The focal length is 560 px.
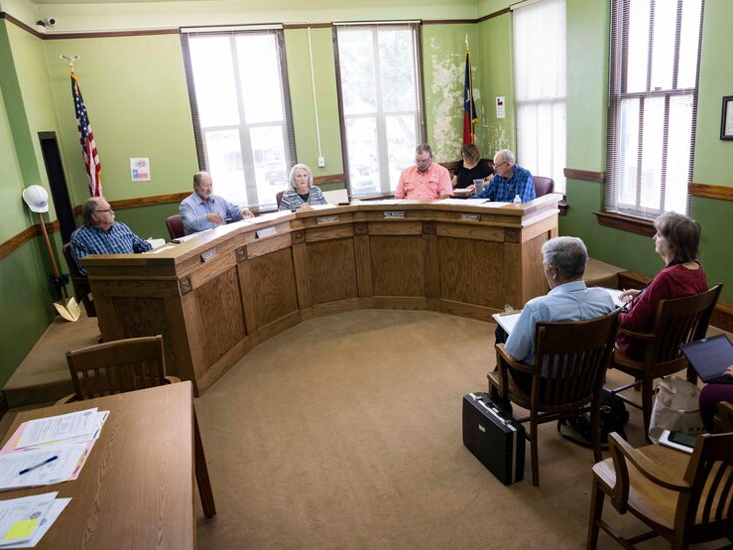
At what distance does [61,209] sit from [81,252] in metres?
2.27

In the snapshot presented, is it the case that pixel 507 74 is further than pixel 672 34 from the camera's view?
Yes

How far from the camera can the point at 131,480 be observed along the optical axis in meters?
1.79

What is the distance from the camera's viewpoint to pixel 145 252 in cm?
411

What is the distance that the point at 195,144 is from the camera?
21.9 ft

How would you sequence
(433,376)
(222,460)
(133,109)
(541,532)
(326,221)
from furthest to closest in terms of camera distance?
(133,109), (326,221), (433,376), (222,460), (541,532)

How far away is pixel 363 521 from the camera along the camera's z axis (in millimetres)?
2627

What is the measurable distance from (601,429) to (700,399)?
1.91 ft

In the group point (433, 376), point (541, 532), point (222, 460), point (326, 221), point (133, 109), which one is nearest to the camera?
point (541, 532)

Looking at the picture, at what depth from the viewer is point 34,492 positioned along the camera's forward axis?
69.7 inches

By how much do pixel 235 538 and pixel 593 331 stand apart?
187 centimetres

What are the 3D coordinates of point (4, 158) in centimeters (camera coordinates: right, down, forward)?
(-308, -99, 488)

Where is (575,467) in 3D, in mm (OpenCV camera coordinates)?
(1078, 988, 2868)

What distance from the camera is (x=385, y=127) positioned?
734 centimetres

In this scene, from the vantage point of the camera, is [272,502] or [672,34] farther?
[672,34]

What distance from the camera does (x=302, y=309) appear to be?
5113 mm

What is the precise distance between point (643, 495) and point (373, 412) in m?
1.83

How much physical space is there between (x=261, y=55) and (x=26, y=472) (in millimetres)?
5805

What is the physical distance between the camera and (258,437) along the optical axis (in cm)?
341

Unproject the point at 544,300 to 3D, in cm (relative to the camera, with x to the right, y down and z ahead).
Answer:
(84, 12, 263)

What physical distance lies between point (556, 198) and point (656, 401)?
2.39 meters

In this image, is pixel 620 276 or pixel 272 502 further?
pixel 620 276

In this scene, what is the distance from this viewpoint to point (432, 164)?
5.90 metres
